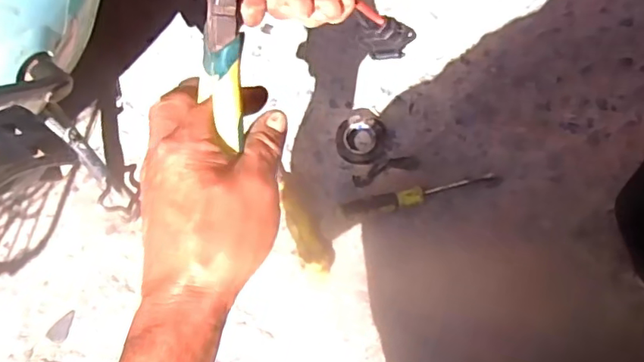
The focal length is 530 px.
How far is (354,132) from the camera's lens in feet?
2.084

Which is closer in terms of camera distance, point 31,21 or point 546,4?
point 31,21

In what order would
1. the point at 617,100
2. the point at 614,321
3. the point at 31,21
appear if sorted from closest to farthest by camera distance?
the point at 31,21 → the point at 614,321 → the point at 617,100

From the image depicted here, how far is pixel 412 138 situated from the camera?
25.07 inches

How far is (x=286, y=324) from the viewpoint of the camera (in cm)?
59.4

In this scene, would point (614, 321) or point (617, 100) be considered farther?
point (617, 100)

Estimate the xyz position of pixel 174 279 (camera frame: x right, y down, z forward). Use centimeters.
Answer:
(-7.3, 4.8, 26.2)

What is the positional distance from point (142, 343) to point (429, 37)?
533 mm

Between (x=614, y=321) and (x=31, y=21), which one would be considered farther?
(x=614, y=321)

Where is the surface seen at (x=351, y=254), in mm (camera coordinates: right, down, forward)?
(34, 84, 607)

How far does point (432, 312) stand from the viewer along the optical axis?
1.972 ft

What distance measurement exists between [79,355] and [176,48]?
0.378 meters

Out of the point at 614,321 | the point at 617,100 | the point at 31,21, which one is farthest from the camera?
the point at 617,100

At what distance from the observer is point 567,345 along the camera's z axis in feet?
1.924

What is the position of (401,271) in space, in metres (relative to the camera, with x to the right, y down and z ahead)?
(0.092, 0.104, 0.607)

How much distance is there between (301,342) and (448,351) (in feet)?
0.542

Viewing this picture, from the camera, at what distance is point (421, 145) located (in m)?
0.636

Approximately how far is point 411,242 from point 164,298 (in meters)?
0.395

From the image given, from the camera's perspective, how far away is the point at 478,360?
0.589 metres

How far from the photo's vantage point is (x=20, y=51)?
42.1 cm

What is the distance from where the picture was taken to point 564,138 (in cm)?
64.1

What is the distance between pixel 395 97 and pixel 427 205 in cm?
14.0

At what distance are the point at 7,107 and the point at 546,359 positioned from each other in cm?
57.4
